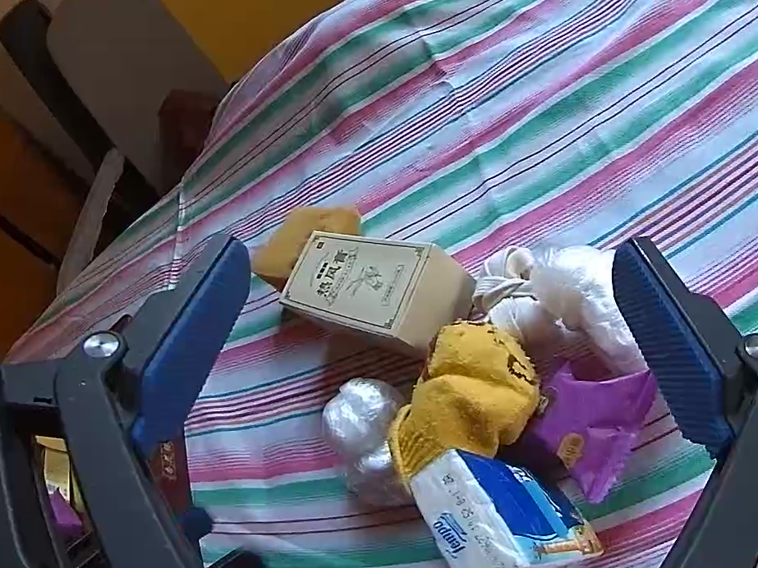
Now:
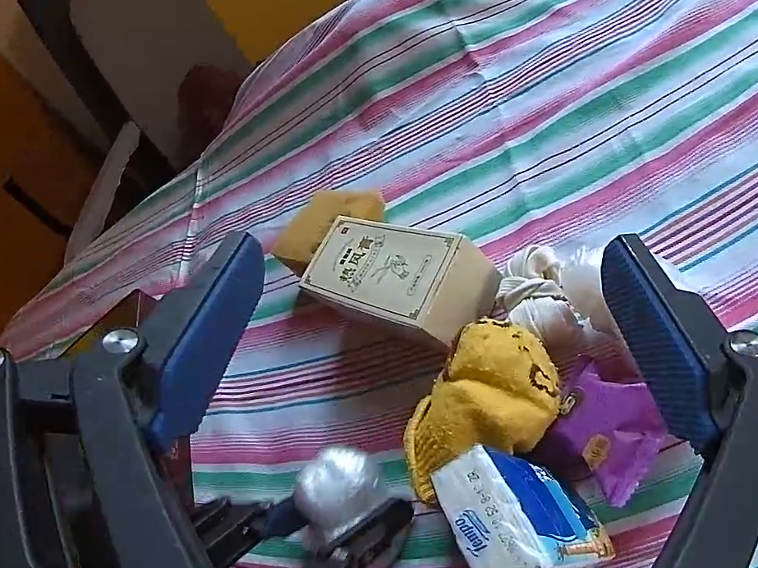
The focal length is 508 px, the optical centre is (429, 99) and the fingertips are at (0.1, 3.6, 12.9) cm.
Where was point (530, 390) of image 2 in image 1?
[509, 378]
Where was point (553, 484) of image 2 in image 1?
[531, 484]
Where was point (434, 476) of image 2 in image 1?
[413, 480]
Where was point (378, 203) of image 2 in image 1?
[353, 216]
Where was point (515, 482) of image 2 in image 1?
[490, 484]
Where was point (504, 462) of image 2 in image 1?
[478, 464]
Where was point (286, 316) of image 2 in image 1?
[271, 332]
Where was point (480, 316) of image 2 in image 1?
[455, 319]
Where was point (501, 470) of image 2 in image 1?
[475, 473]
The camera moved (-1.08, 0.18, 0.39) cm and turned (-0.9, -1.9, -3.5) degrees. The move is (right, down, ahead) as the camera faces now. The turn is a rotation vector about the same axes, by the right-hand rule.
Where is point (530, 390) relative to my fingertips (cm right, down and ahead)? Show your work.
Match in image 1: (509, 378)
Lens distortion: too large to triangulate
Depth ≈ 16.1 cm
Right of the camera ≈ 3.7 cm
Down from the camera ≈ 10.7 cm
Offset = (right, down, depth) − fingertips = (3.7, 10.7, 16.1) − (0.1, 3.6, 12.9) = (3.6, 7.1, 3.2) cm
Between the fingers? no
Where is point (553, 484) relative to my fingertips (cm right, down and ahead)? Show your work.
Match in image 1: (531, 484)
Lens distortion: too large to triangulate
Depth ≈ 13.7 cm
Right of the camera ≈ 4.4 cm
Down from the camera ≈ 13.6 cm
Offset = (right, down, depth) − fingertips = (4.4, 13.6, 13.7) − (0.1, 3.6, 12.9) = (4.3, 10.0, 0.8) cm
Between the fingers? no
